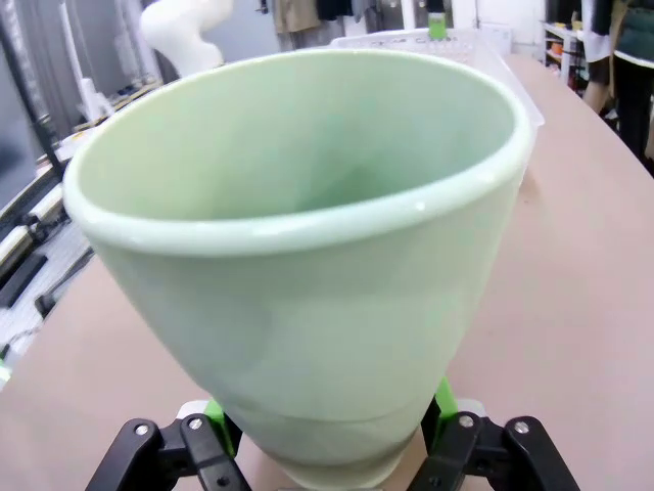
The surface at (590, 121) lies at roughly 0.399 metres from the camera.
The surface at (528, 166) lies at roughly 0.328 metres from the camera.
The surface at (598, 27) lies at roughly 1.198 metres from the camera.
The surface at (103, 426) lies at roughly 0.190 metres from the camera.
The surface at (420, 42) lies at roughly 0.439 metres from the camera.
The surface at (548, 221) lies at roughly 0.264 metres from the camera.
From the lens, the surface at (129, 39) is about 2.646 metres away.
